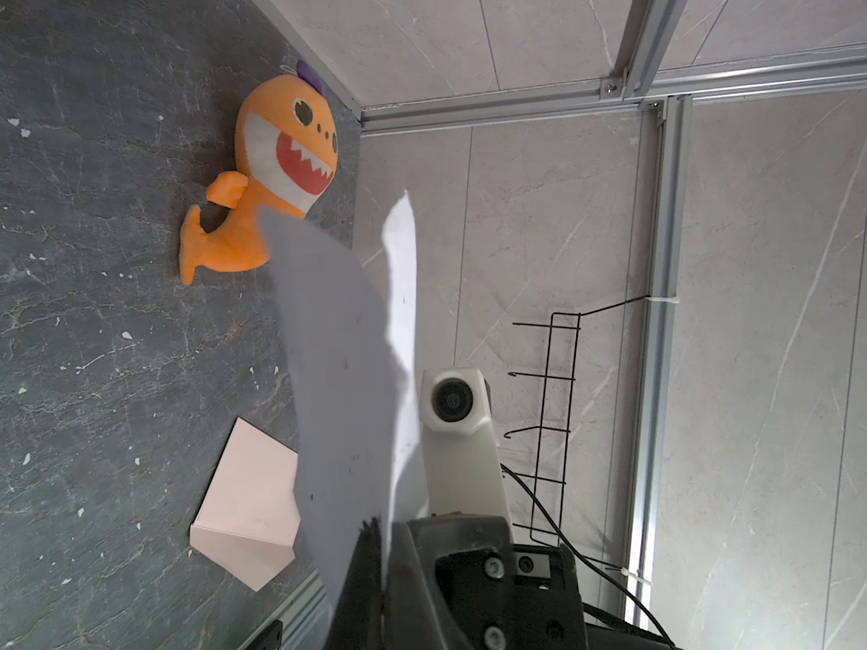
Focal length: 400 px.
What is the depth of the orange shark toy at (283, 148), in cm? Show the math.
Actual size: about 21.8 cm
Edges: (222, 271), (319, 78)
Size in the image = sqrt((319 - 222)^2 + (271 - 78)^2) = 216 px
Distance from the camera = focal length * actual size / size in the image = 400 * 21.8 / 216 = 40.4 cm
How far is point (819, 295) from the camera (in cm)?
51.4
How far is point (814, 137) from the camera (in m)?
0.518
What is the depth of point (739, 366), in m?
0.546
